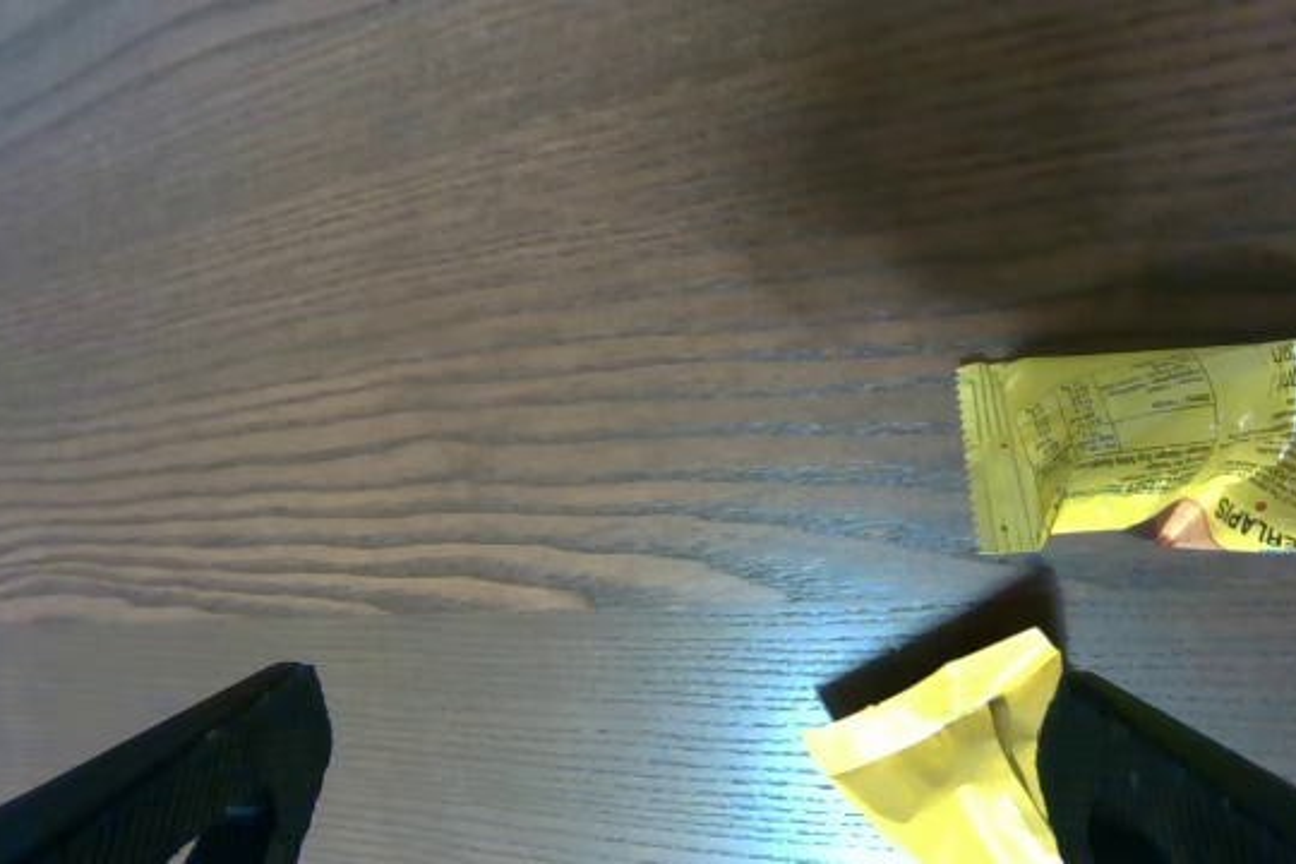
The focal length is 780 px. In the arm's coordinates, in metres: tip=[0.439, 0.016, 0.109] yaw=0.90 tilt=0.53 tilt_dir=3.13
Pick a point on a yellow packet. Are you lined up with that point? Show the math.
Yellow packet: pixel (1278, 433)
Going straight down, the gripper lands at: (825, 544)
Gap right in the image ≈ 0.091 m
Gap up in the image ≈ 0.032 m
Image right, in the arm's axes = (cos(yaw), sin(yaw)) = (cos(0.90), sin(0.90)) = (0.622, 0.783)
Image up, in the arm's axes = (-sin(yaw), cos(yaw)) = (-0.783, 0.622)
Move = gap right * image right + gap up * image up = 0.091 * (0.622, 0.783) + 0.032 * (-0.783, 0.622) = (0.032, 0.091) m
Goal = tip + move = (0.439, 0.016) + (0.032, 0.091) = (0.471, 0.107) m
Length of the move = sqrt(0.032^2 + 0.091^2) = 0.096 m
Lined up (within 0.02 m)? 0.096 >= 0.02, so no
